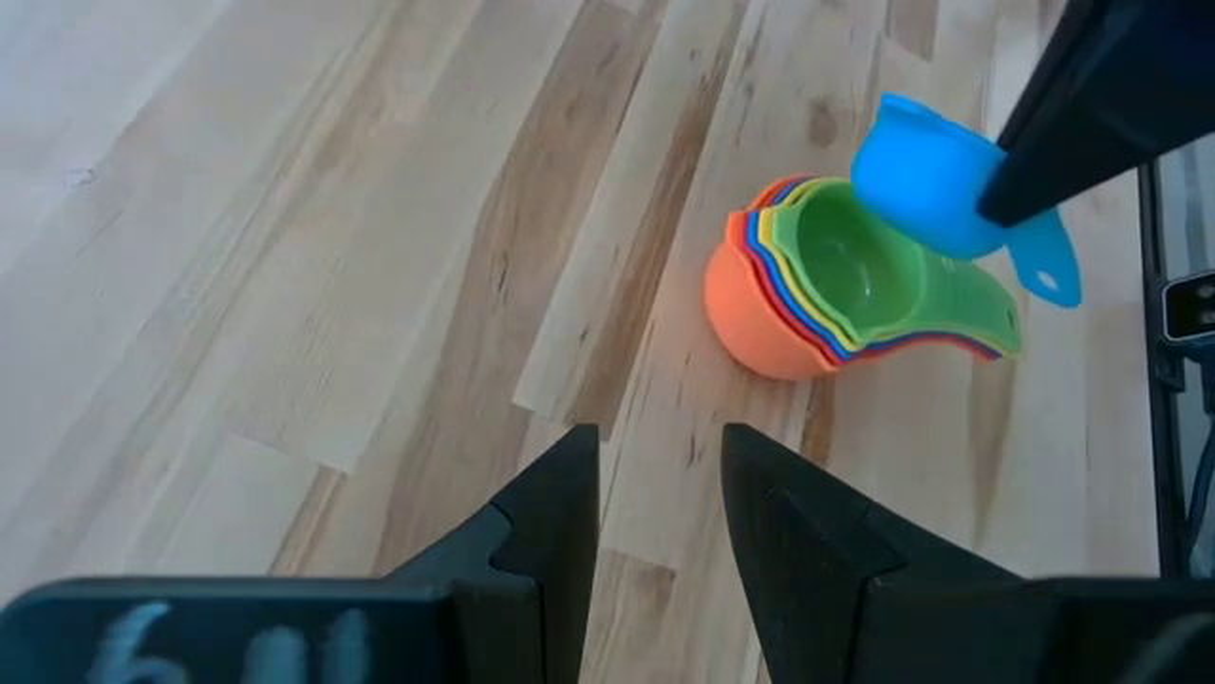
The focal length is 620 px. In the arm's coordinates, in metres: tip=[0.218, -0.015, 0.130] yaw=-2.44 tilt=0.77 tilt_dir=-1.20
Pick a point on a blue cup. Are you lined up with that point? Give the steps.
Blue cup: pixel (925, 162)
Going straight down, the gripper lands at: (527, 524)
Gap right in the picture ≈ 0.092 m
Gap up in the picture ≈ 0.096 m
Picture right, in the arm's axes = (cos(yaw), sin(yaw)) = (cos(-2.44), sin(-2.44)) = (-0.764, -0.645)
Picture up, in the arm's axes = (-sin(yaw), cos(yaw)) = (0.645, -0.764)
Move = gap right · picture right + gap up · picture up = 0.092 · (-0.764, -0.645) + 0.096 · (0.645, -0.764) = (-0.008, -0.133) m
New position = tip + move = (0.218, -0.015) + (-0.008, -0.133) = (0.210, -0.148) m
Distance to move = √((-0.008)² + (-0.133)²) = 0.133 m
Lined up (within 0.02 m)? 0.133 ≥ 0.02, so no
